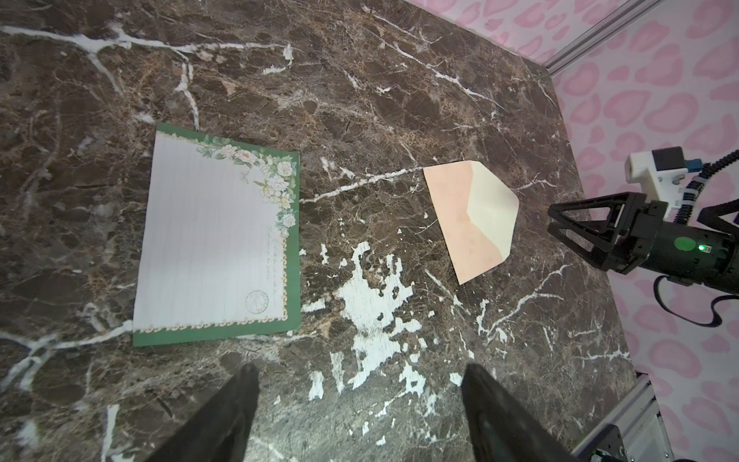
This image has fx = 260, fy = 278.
**Would the green-bordered letter appear on the left or right if this photo were shown mirrored?**
right

**After rotating the frame by 180°, which direction from the green-bordered letter, right or left, would you look to find the peach envelope?**
left

**Using a depth slice that isolates whichever of the peach envelope and the green-bordered letter is nearer, would the slice contain the green-bordered letter?**
yes

**From the camera's view, does the peach envelope add to the count of things on the gripper's left side?**
no

